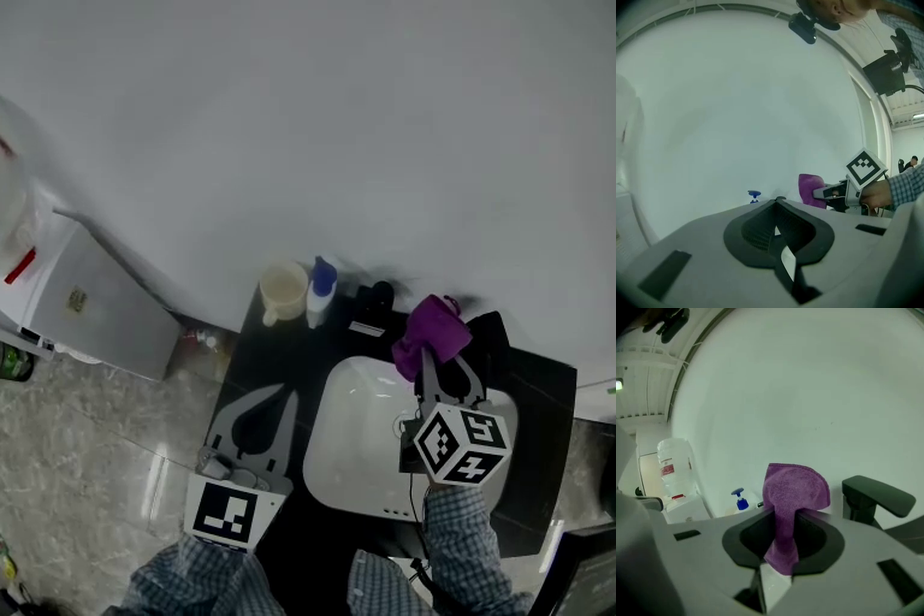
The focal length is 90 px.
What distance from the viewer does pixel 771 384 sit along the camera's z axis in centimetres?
18.4

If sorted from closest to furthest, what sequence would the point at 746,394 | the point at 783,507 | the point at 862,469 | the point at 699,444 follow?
the point at 783,507, the point at 862,469, the point at 746,394, the point at 699,444

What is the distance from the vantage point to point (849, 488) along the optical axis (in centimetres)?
9.6

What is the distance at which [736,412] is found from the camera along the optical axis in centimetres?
26.2

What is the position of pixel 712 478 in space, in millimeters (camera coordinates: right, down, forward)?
(-300, 82, 440)

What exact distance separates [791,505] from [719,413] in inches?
15.34

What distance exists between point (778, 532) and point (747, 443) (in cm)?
22.5

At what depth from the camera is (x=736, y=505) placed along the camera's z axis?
1.204 ft

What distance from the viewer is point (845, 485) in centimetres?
10.6

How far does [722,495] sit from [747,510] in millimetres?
244

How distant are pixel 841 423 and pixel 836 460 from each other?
0.238 feet

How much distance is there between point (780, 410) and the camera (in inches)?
7.34

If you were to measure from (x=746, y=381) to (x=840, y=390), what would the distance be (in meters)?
0.254

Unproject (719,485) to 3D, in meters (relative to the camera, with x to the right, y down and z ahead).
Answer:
(-0.246, 0.110, 0.412)

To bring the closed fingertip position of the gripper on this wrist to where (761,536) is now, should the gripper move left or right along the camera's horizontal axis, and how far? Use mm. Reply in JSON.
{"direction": "left", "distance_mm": 19}

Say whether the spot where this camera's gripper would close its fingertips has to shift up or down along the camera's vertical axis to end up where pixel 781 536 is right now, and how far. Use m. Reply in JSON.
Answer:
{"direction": "down", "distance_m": 0.036}

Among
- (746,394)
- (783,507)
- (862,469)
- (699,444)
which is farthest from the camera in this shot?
(699,444)

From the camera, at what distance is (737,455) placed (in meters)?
0.290

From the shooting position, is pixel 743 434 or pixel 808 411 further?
pixel 743 434

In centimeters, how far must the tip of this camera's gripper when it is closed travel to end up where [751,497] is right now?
21.3

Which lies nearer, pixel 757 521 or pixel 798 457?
pixel 757 521

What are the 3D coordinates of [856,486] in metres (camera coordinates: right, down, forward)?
(0.116, 0.034, 0.089)

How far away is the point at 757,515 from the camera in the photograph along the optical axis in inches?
3.05

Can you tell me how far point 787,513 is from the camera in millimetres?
87

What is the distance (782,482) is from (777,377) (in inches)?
9.45

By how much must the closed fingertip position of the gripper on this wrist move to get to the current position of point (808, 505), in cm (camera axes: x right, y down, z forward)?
(3.0, -0.7, -2.3)

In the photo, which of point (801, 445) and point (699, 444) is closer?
point (801, 445)
